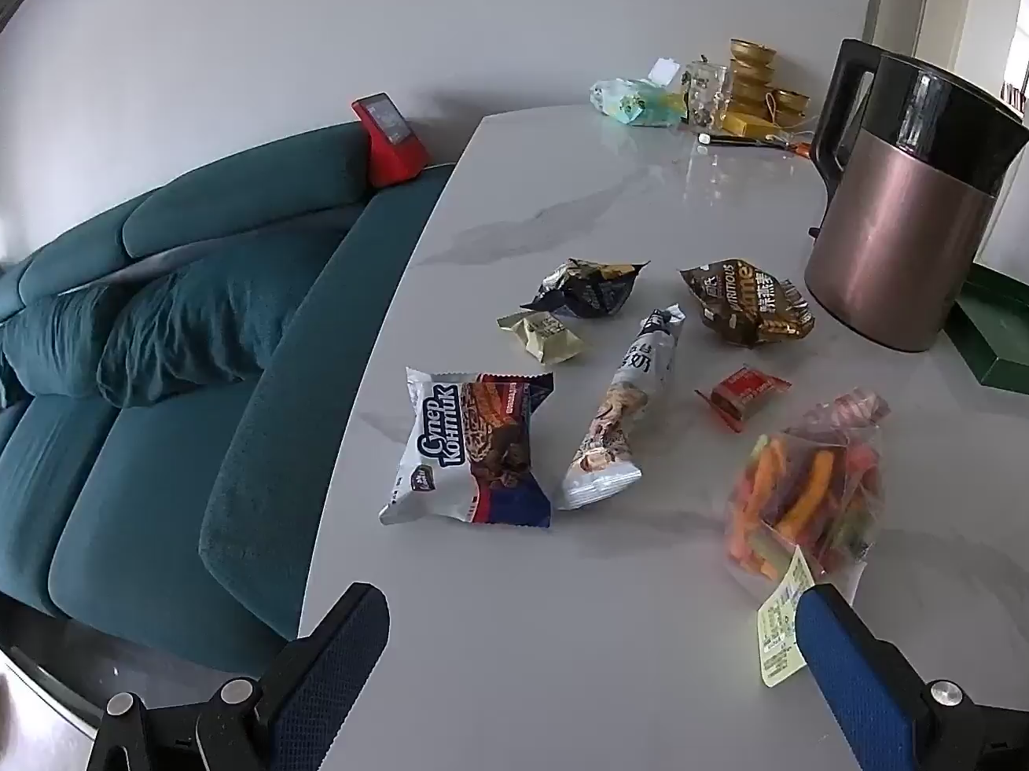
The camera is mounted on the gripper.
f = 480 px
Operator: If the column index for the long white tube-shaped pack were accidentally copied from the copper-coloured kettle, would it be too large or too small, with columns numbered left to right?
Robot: too large
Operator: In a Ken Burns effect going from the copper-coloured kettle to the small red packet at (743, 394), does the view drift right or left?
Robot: left
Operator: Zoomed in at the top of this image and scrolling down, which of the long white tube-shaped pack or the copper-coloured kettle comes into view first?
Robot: the copper-coloured kettle
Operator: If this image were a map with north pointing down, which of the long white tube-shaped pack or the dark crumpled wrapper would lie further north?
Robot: the long white tube-shaped pack
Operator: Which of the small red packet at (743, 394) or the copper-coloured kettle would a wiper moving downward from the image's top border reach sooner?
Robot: the copper-coloured kettle
